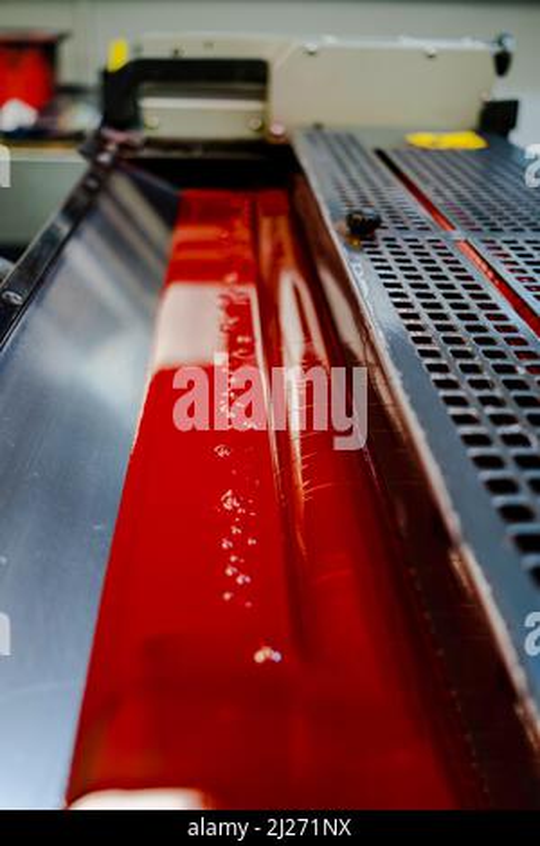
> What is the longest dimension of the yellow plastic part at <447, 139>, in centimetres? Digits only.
7.5
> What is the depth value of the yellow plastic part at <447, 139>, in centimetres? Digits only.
98.7
